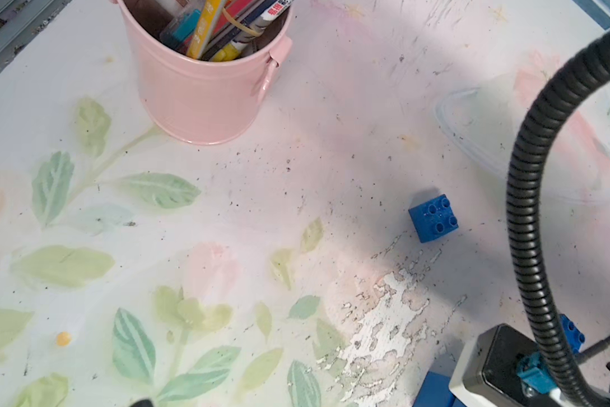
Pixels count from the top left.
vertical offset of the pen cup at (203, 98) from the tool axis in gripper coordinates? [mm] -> It's 31 mm up in the gripper's frame.
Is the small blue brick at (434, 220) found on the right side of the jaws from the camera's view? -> yes
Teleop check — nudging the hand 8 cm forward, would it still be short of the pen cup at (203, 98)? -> yes
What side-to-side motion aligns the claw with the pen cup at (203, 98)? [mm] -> 84 mm left or so.
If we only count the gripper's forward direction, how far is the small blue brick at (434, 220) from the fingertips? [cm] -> Close to 22.6 cm.
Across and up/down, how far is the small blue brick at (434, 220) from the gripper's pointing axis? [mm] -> Shift 82 mm right and 88 mm down.
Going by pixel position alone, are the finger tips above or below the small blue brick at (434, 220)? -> The finger tips appear below the small blue brick at (434, 220) in the camera image.
